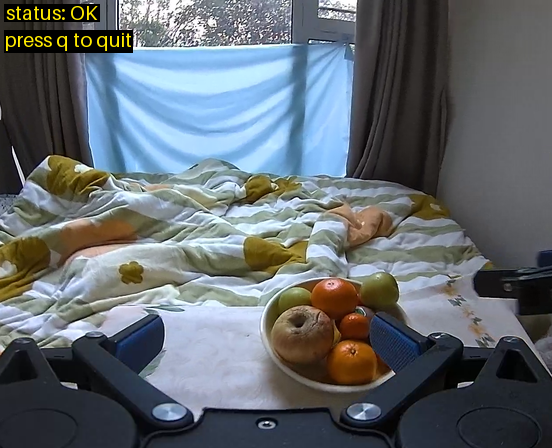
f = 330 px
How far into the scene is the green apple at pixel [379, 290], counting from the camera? 41.0 centimetres
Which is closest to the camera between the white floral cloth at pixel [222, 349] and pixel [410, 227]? The white floral cloth at pixel [222, 349]
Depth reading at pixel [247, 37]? 135.4 centimetres
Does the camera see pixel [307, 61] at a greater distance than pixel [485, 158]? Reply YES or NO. YES
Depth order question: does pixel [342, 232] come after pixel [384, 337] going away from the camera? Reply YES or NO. YES
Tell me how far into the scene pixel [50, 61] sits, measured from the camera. 105.2 centimetres
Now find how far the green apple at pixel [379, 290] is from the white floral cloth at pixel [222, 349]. 21.7 centimetres
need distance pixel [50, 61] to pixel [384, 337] 157.6 centimetres
